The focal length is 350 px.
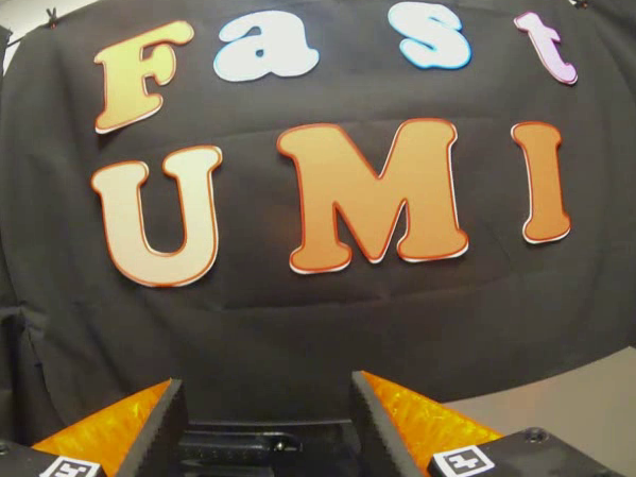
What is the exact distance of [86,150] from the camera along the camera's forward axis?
734 millimetres

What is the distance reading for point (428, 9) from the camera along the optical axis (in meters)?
0.73

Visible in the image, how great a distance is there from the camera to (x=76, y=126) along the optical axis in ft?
2.44

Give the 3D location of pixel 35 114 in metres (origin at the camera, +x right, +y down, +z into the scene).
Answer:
(-0.805, -0.434, 0.707)

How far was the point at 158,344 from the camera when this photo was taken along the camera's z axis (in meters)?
0.70

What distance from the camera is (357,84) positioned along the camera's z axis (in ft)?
2.40

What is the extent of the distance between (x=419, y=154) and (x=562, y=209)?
41.3 cm

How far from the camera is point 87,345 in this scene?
690 millimetres

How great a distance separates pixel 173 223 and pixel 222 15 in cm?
69.5

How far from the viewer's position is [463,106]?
0.72 m

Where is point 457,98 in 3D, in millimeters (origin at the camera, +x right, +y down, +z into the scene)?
(342, -376, 722)

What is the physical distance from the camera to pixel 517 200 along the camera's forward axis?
0.72 meters

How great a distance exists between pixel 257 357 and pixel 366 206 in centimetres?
43.2

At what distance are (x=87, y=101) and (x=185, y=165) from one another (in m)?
0.42

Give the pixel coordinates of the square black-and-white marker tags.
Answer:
[69,472]
